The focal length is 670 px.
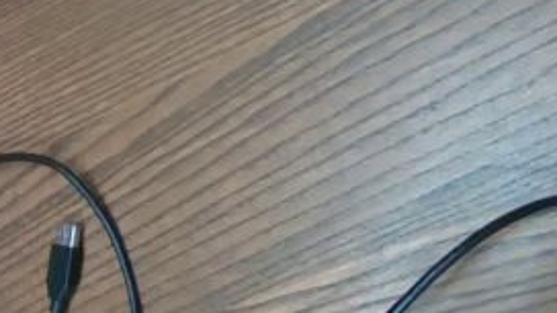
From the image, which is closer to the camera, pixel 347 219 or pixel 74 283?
pixel 347 219

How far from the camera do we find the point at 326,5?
1.095 feet

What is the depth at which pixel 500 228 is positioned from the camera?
292mm

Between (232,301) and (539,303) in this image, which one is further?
(232,301)

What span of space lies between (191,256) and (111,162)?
0.229ft

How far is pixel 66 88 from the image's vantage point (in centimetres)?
38.5

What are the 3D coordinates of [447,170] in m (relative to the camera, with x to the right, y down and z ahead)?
(0.079, 0.007, 0.303)

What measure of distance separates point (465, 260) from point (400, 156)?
5.7cm

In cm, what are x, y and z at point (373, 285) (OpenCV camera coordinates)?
(4.6, 6.1, 31.0)

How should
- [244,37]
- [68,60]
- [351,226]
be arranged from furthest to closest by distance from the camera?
[68,60], [244,37], [351,226]

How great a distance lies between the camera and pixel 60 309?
369 mm

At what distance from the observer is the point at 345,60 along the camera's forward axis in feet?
1.074

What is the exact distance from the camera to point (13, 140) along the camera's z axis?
0.395m

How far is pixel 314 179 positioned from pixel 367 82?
0.054m

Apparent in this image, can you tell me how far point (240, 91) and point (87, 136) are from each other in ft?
0.307

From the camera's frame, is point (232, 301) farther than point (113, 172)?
No

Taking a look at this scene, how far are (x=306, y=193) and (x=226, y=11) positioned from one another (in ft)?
0.347

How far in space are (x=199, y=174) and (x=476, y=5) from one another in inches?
6.36

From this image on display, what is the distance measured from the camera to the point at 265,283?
1.084 ft

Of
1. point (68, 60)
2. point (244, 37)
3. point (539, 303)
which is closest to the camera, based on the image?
point (539, 303)

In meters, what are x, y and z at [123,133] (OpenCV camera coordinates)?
(-0.082, -0.012, 0.369)

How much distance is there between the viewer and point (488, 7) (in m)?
0.304

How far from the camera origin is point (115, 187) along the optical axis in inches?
14.46
